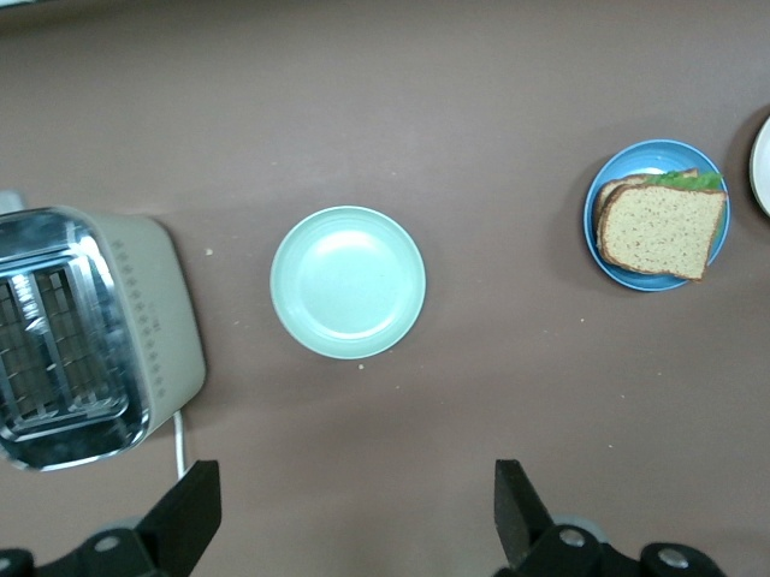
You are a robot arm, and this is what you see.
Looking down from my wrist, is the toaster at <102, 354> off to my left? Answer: yes
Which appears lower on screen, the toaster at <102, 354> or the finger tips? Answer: the finger tips
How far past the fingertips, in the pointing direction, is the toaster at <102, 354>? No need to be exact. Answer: 11 in
